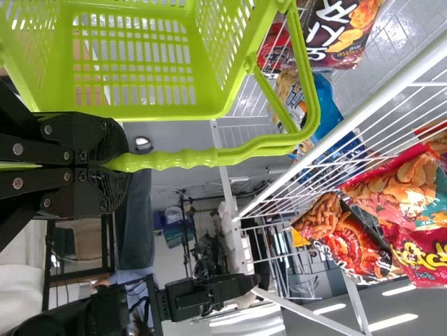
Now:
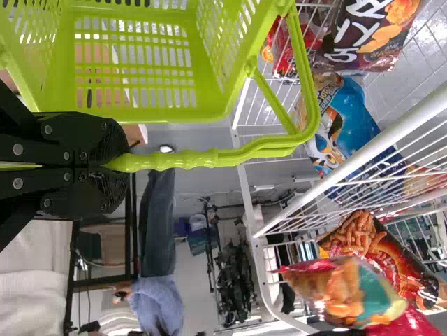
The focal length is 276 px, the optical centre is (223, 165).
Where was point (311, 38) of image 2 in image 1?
[285, 37]
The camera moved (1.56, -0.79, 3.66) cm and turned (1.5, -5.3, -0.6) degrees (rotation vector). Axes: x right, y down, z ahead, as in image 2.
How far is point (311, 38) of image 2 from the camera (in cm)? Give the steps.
In image 1: (285, 37)
Lens distortion: small
Corrected for the turn = (285, 37) rotated by (-1.5, 5.3, 0.6) degrees = (313, 43)
Parallax in y = 43 − 38 = 5 px, too small to triangulate
Depth ≈ 44.0 cm
